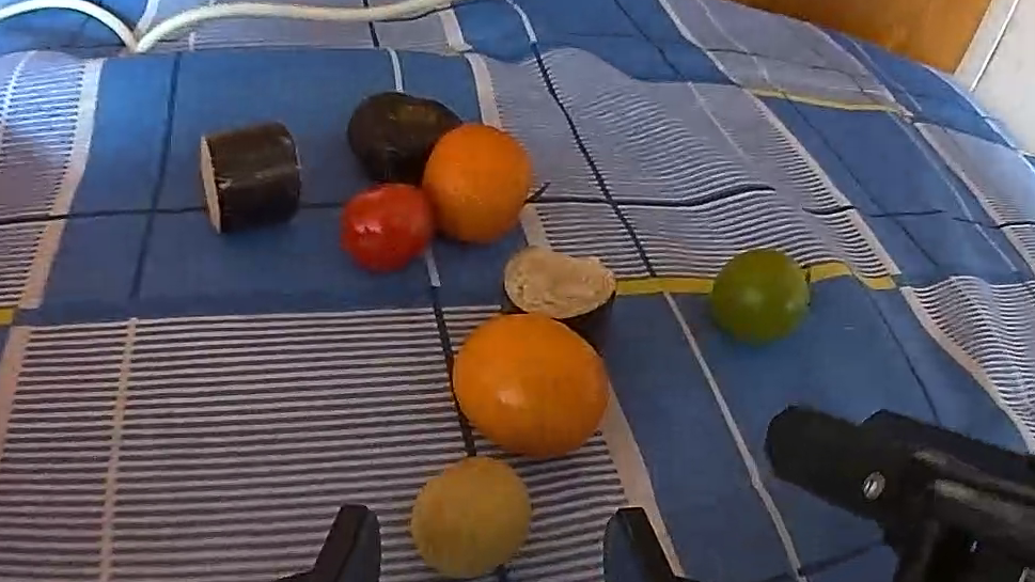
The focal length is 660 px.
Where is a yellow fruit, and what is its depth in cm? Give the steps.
Position in the image: (471, 515)
Edge pixels: (419, 553), (524, 483)
Apparent size = √((524 − 419)² + (553 − 483)²) = 126 px
Real size ≈ 2.7 cm
Distance = focal length × real size / apparent size = 660 × 2.7 / 126 = 14.1 cm
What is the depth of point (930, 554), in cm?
7.7
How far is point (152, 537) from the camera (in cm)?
13.2
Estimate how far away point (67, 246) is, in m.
0.183
